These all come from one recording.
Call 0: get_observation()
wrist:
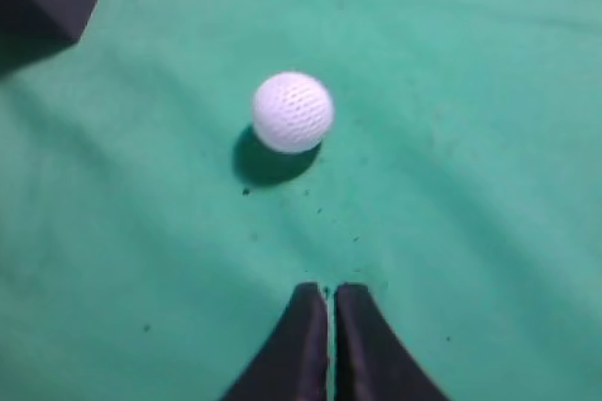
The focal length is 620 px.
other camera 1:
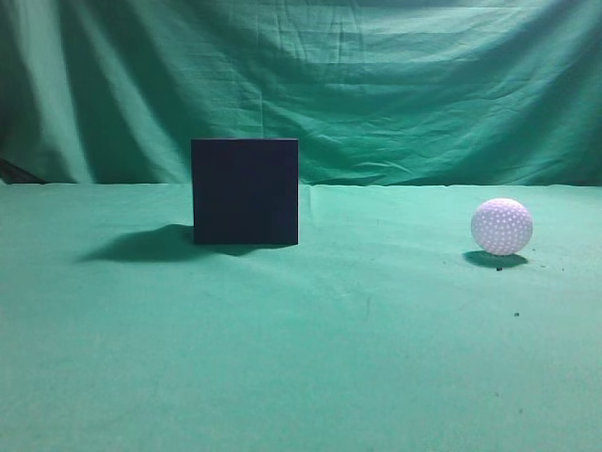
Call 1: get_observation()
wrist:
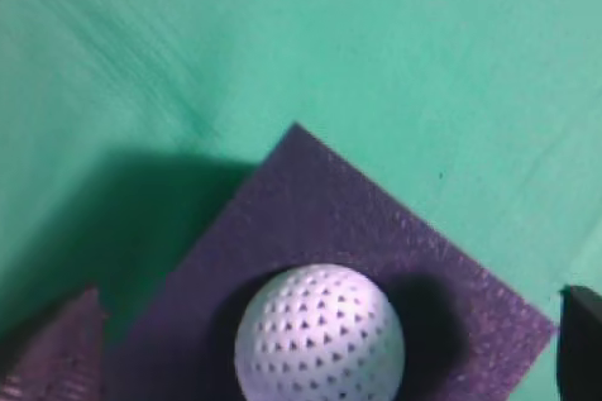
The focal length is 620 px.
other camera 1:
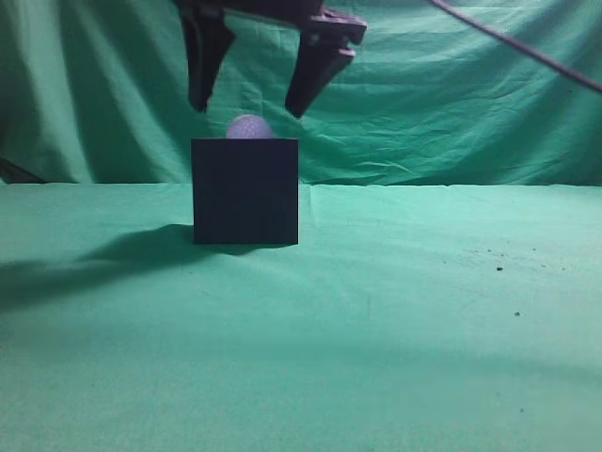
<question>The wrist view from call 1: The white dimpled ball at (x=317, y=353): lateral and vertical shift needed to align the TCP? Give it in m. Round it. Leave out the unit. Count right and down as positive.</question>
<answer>[+0.00, +0.03]</answer>
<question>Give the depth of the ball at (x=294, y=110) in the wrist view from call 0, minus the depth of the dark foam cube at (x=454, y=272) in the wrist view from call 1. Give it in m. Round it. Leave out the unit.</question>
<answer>0.13</answer>
